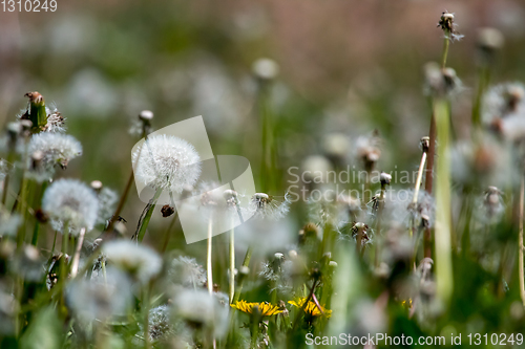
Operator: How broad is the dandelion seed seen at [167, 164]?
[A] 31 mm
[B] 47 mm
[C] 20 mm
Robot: [B] 47 mm
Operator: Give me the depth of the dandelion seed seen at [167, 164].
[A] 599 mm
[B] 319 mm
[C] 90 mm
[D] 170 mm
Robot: [A] 599 mm
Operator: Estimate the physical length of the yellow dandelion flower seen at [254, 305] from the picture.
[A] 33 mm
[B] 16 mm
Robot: [A] 33 mm
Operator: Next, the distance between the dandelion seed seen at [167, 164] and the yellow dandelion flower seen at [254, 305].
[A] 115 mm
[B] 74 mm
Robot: [A] 115 mm
